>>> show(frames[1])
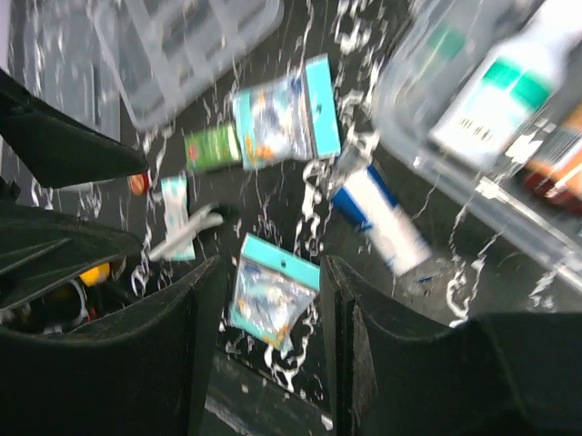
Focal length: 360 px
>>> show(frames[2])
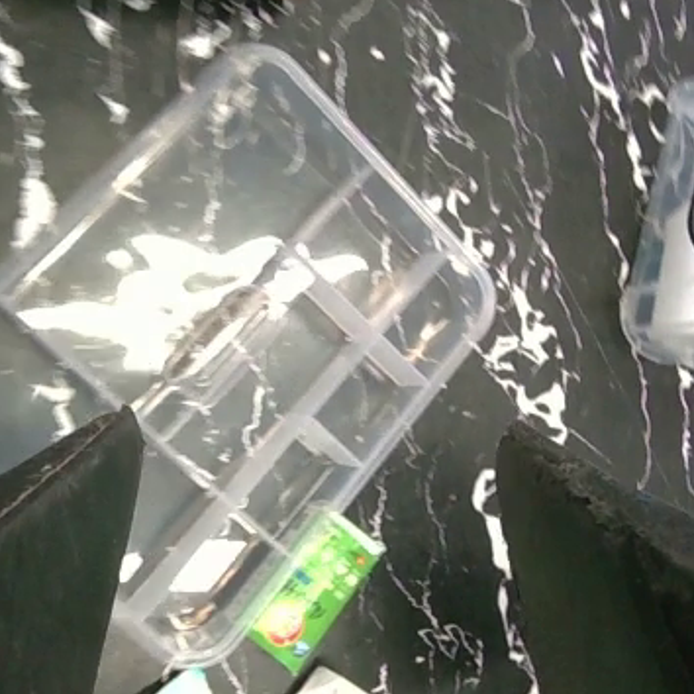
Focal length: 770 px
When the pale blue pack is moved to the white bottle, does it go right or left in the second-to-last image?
right
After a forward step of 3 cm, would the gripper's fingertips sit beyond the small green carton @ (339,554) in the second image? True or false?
False
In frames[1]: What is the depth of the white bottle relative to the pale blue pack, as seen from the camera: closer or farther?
closer
